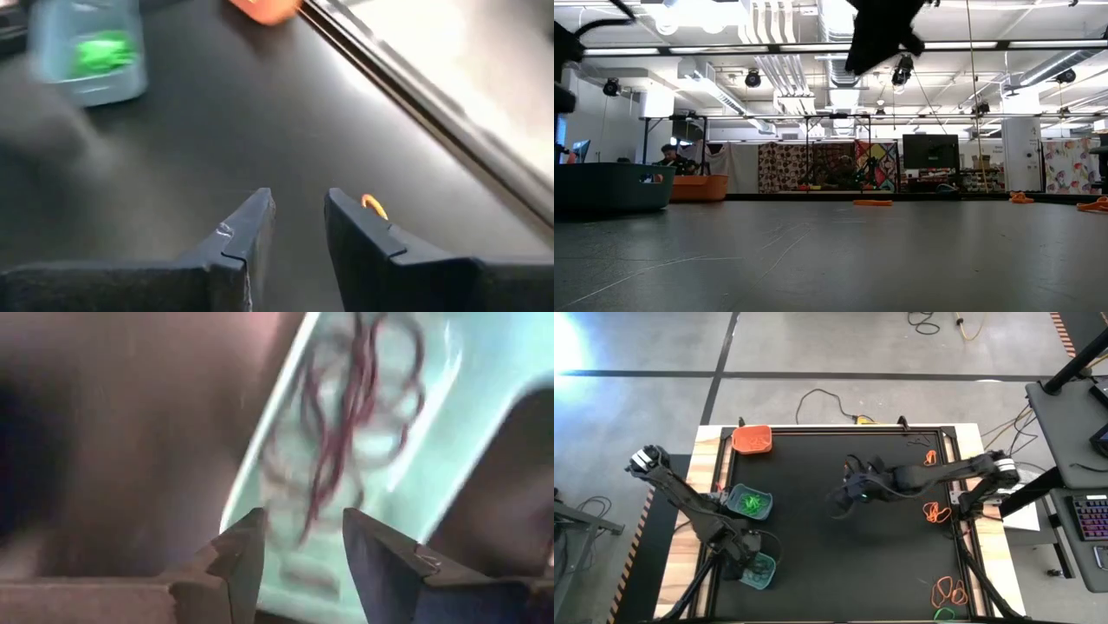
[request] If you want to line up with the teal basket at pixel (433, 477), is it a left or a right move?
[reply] right
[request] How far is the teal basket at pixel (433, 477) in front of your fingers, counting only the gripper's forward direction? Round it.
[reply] 6 cm
